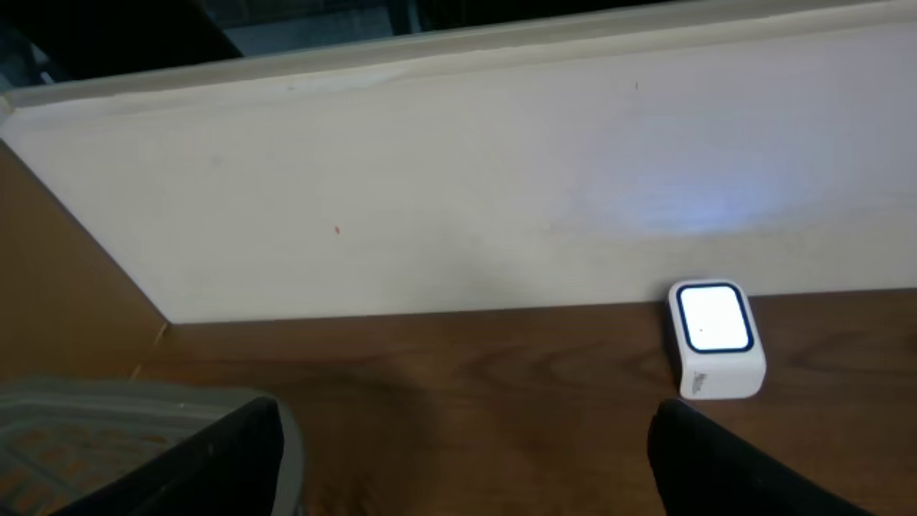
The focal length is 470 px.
lateral correction for the perforated grey basket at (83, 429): left
the perforated grey basket depth: 34.1 cm
the perforated grey basket vertical alignment error from the gripper axis, hand camera: 19.2 cm down
